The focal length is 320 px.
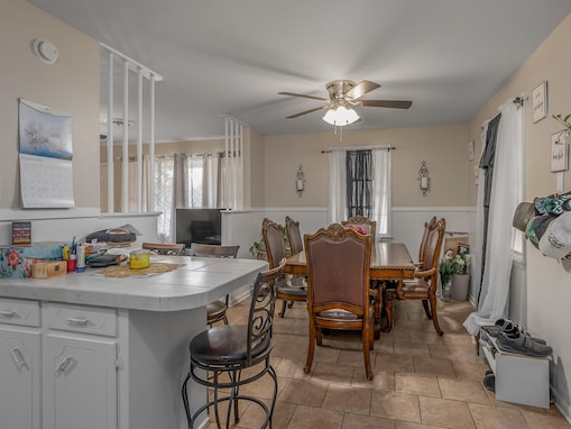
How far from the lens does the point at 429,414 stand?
6.38 ft

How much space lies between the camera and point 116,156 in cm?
636

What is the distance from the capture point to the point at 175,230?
5332mm

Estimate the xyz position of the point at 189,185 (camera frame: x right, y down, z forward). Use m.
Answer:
(-1.75, -0.52, 6.04)

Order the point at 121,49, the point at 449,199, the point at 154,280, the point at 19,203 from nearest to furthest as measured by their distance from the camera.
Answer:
the point at 154,280
the point at 19,203
the point at 121,49
the point at 449,199

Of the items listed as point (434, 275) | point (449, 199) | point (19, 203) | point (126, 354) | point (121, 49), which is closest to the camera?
point (126, 354)

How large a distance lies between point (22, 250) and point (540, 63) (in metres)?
3.59

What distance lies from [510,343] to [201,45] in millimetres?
3129

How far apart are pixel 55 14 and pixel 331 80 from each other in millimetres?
2141

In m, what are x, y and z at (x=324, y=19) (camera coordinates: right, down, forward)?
(0.27, -1.30, 2.16)

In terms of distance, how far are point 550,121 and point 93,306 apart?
297cm

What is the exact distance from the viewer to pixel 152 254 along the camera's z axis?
96.7 inches

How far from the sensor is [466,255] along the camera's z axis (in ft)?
14.4

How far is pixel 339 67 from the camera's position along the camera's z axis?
2.86 meters

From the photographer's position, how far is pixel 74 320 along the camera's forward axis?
1.43 meters

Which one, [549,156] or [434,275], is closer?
[549,156]

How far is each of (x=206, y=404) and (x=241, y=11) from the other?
242 centimetres

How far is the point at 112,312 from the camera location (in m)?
1.38

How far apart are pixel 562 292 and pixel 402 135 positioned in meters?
3.53

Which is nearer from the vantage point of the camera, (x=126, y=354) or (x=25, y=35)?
(x=126, y=354)

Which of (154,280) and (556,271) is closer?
(154,280)

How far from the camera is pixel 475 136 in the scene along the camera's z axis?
4302 millimetres

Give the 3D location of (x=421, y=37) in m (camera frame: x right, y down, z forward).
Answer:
(1.01, -1.30, 2.34)
